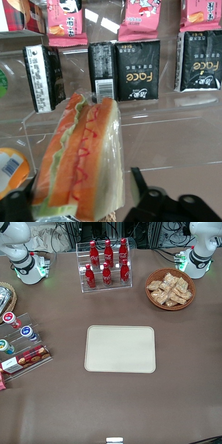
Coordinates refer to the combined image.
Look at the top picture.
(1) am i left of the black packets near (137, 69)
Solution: yes
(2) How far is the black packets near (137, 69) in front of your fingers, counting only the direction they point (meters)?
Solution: About 0.075 meters along the axis.
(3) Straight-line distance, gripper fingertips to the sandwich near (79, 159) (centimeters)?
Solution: roughly 2.9 centimeters
